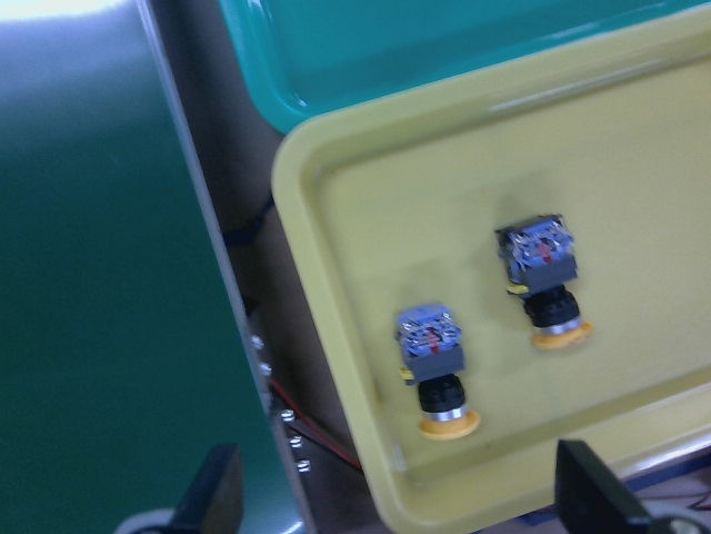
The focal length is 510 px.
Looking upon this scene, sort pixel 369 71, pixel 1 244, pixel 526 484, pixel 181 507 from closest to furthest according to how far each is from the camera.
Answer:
pixel 181 507 → pixel 1 244 → pixel 369 71 → pixel 526 484

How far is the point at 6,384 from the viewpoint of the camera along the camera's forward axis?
0.23m

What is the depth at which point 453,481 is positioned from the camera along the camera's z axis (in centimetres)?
33.1

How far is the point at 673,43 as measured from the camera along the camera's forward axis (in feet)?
0.95

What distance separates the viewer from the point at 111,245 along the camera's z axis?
0.760 ft

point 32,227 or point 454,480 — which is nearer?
point 32,227

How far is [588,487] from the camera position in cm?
12.4

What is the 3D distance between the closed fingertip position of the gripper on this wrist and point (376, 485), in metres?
0.16

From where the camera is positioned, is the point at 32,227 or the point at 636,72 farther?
the point at 636,72

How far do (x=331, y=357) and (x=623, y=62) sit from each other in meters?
0.24

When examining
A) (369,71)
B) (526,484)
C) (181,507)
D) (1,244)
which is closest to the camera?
(181,507)

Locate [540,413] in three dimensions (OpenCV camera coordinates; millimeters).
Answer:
(117, 98, 337)

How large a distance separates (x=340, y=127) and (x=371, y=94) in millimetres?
41

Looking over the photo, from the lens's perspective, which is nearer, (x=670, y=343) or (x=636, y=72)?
(x=636, y=72)

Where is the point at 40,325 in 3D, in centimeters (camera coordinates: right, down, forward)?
(-14.6, 2.8, 23.3)

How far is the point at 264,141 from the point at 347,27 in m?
0.08

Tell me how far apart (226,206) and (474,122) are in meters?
0.16

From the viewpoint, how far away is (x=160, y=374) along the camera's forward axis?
241 millimetres

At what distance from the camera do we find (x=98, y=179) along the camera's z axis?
0.23m

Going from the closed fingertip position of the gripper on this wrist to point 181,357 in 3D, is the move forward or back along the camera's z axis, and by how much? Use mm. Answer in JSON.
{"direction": "forward", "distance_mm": 82}

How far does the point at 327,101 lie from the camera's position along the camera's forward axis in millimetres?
299

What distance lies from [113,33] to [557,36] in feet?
0.80

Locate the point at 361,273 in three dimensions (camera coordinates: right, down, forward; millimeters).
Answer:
(0, 6, 315)

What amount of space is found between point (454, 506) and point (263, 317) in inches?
6.57

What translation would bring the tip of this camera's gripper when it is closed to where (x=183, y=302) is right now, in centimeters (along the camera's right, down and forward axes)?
(-9.4, -4.2, 7.9)

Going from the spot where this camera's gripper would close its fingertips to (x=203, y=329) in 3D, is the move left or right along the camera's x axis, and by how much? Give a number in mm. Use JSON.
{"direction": "left", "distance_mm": 85}

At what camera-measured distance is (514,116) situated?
1.020 feet
